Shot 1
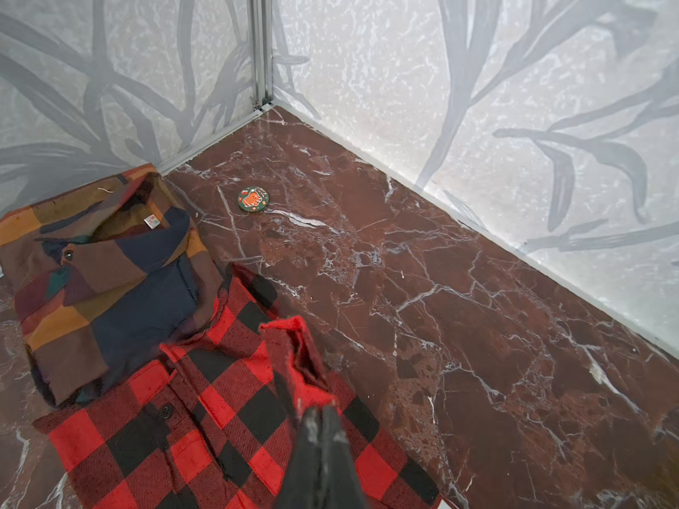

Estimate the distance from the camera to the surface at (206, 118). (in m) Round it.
Around 0.56 metres.
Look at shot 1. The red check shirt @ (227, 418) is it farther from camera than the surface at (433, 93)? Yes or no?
No.
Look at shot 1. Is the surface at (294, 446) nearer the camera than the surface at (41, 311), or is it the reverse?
The surface at (294, 446).
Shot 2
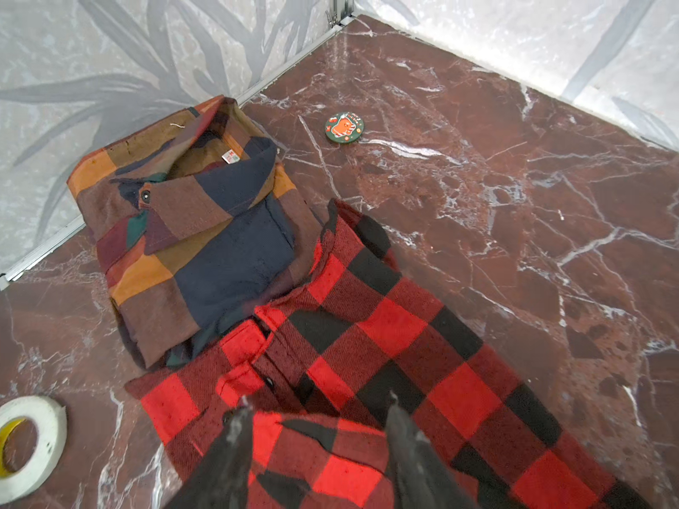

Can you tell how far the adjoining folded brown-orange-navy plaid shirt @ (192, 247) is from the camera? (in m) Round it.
Around 0.27 metres.
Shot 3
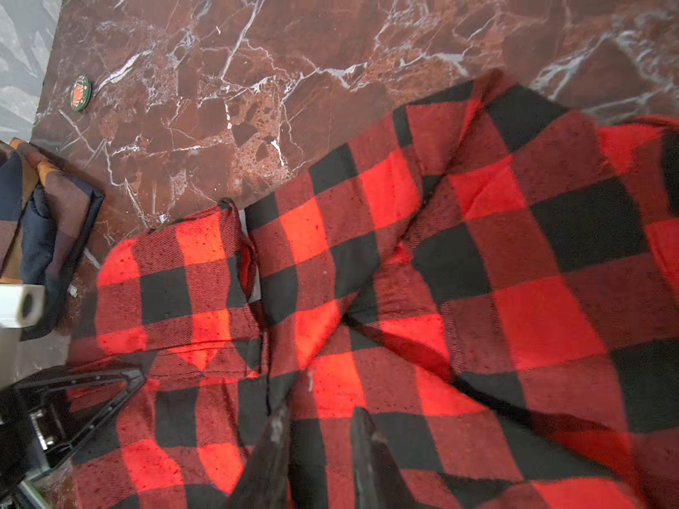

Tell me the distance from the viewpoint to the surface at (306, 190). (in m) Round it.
Around 0.22 metres.
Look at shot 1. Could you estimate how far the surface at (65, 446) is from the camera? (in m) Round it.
Around 0.25 metres.
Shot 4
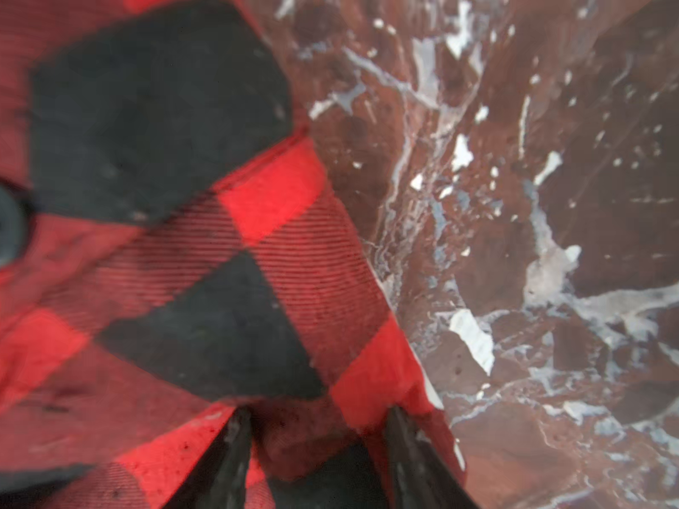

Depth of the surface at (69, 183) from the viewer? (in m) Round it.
Around 0.06 metres.
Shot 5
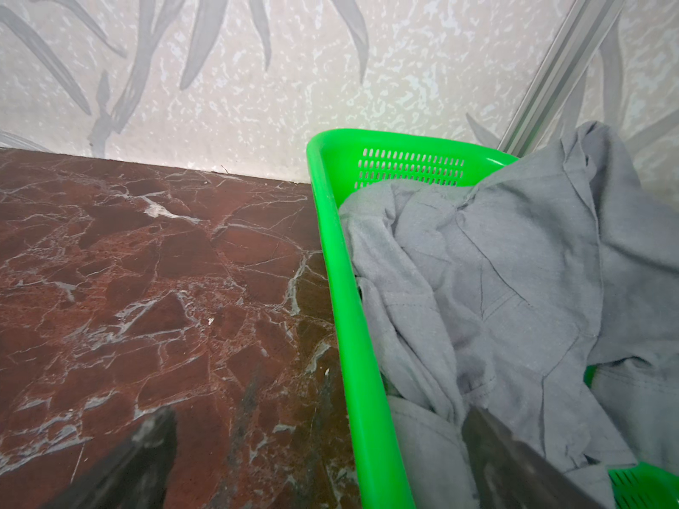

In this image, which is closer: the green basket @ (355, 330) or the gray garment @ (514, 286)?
The green basket.
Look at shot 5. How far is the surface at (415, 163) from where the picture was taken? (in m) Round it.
Around 0.35 metres.
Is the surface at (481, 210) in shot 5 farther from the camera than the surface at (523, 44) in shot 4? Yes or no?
Yes.
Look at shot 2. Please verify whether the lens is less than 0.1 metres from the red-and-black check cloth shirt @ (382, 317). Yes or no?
No.
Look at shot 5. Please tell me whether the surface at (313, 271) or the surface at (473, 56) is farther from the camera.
The surface at (473, 56).
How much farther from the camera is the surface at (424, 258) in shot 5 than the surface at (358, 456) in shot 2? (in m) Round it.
0.06 metres.
